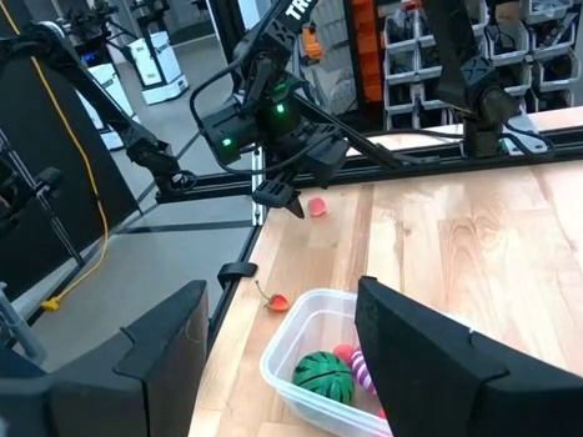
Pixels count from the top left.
To face the container at x=316, y=328 head-on, the hand should translate 7cm to the right and 19cm down.
The approach depth from the fingertips to the container at x=316, y=328 is about 26cm.
